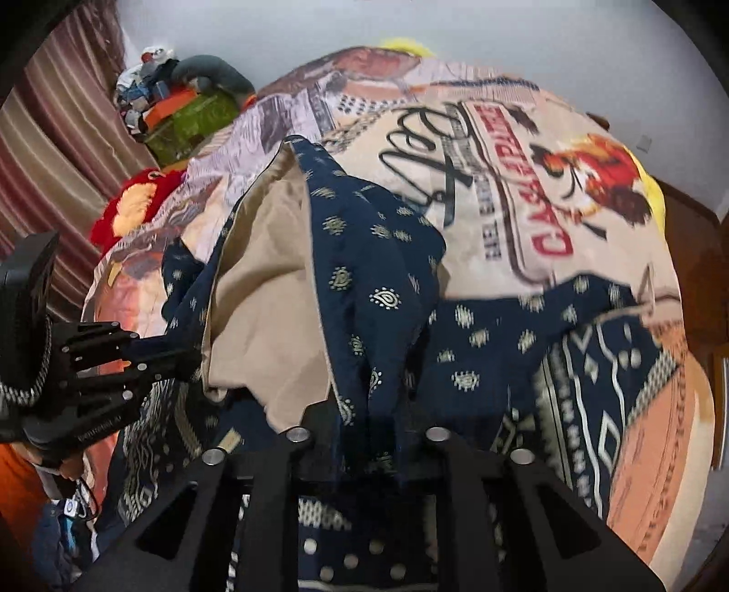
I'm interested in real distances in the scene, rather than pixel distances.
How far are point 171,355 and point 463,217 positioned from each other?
0.819 ft

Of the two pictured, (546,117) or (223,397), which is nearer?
(223,397)

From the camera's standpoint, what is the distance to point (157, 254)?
1.107ft

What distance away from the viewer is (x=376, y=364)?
10.0 centimetres

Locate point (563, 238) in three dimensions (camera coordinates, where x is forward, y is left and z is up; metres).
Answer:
(0.180, -0.157, 0.055)

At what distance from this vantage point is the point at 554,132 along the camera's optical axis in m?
0.25

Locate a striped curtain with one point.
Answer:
[64,150]

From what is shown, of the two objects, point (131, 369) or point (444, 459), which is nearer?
point (444, 459)

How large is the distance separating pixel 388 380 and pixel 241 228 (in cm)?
16.9

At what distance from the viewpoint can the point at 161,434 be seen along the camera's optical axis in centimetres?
18.0

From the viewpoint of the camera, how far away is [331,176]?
14.9 cm

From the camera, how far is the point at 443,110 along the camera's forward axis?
0.918 feet

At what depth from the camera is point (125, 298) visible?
0.29 metres

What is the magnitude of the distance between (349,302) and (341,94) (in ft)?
1.61

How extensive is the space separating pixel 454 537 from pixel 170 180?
73.5cm

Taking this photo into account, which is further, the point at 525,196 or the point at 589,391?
the point at 525,196

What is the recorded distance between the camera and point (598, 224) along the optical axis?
184mm

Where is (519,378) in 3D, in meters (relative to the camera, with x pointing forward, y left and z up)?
(0.120, -0.074, -0.035)
